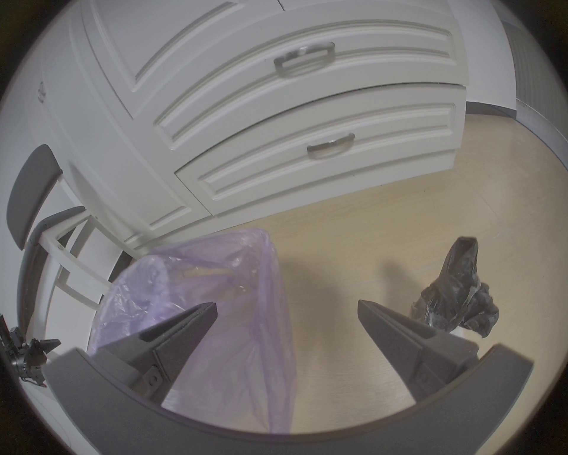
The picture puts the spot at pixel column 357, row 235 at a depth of 32.9 cm.
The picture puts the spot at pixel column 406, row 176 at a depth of 35.6 cm.
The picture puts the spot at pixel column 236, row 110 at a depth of 25.0 cm.
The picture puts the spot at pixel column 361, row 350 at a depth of 19.0 cm.
